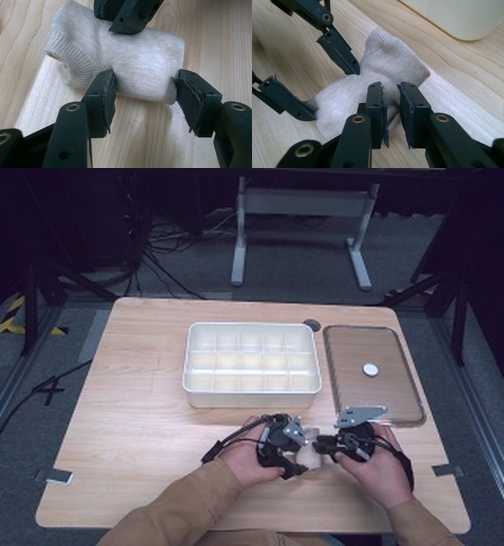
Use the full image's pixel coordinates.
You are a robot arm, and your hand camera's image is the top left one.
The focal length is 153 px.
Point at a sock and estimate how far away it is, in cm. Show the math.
Pixel: (127, 63)
Edges: (51, 36), (170, 77)
Span in the image = √((170 - 51)² + (77 - 36)²) = 126 px
Physical span ≈ 7.1 cm
Distance from the camera = focal length × physical span / span in the image = 153 × 7.1 / 126 = 8.6 cm
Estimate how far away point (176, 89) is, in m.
0.092
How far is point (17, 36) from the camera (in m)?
0.129
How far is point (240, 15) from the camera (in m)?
0.156
